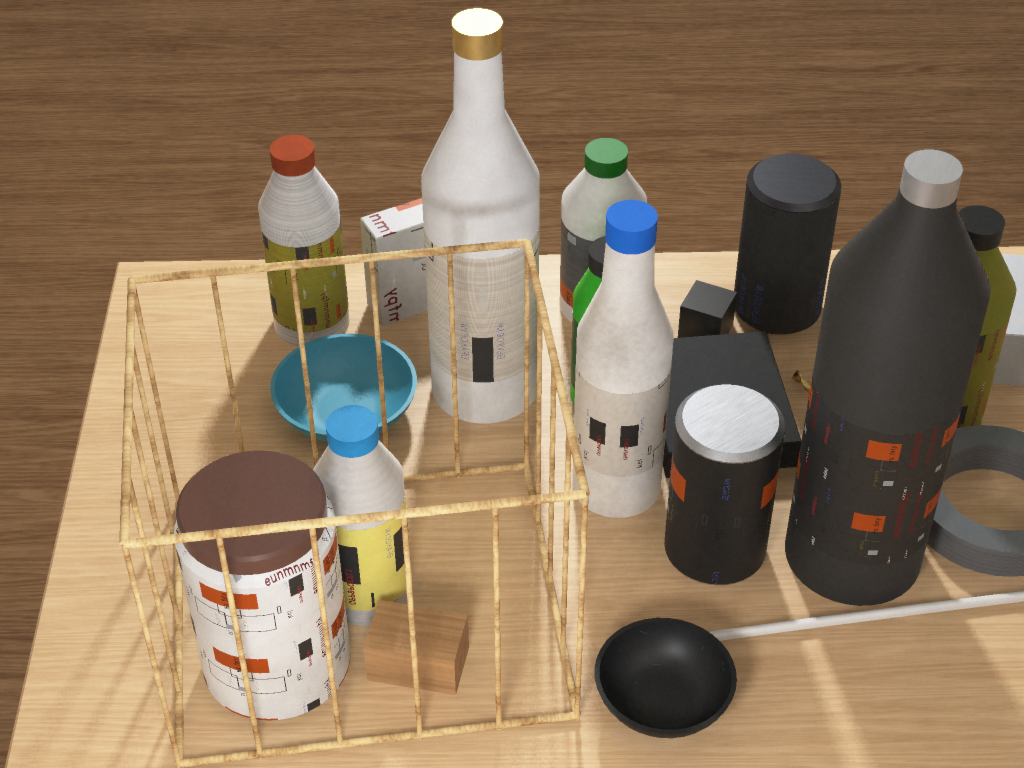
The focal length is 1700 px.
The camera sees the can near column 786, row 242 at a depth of 1.2 m.
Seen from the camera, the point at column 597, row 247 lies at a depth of 1.1 m.
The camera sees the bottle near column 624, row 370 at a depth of 1.0 m.
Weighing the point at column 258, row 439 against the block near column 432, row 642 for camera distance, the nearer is the block near column 432, row 642.
